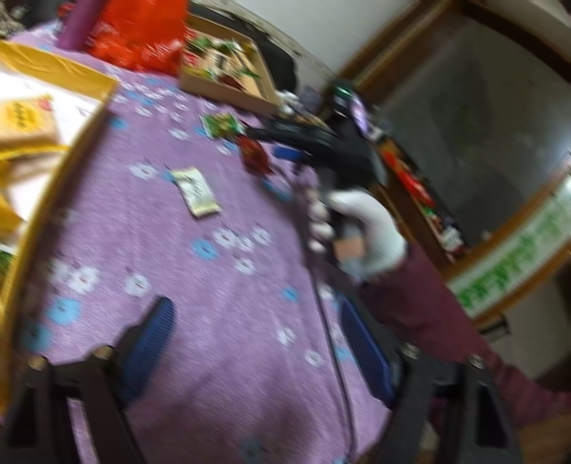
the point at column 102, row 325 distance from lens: 117 millimeters
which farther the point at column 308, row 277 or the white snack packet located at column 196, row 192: The point at column 308, row 277
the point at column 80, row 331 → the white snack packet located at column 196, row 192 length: 162 millimeters
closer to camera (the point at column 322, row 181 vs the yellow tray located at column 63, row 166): The yellow tray located at column 63, row 166
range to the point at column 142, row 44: 297 millimeters
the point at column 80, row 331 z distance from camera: 104 millimeters
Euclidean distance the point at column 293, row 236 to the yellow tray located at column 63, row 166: 266 millimeters
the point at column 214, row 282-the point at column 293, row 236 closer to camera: The point at column 214, row 282
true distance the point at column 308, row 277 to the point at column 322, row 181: 112 millimeters
